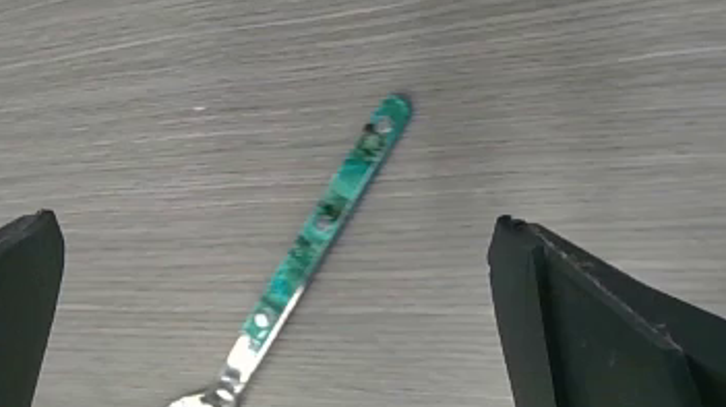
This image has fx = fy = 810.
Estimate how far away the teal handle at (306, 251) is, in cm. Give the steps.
Physical size ~ 12.0 cm
Edges: (247, 345), (404, 97)
Size in pixels = sqrt((404 - 247)**2 + (345 - 97)**2) = 294 px
Depth = focal length * physical size / size in pixels = 810 * 12.0 / 294 = 33.1 cm
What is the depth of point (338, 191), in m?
0.315
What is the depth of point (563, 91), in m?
0.287
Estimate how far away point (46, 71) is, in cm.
38.6
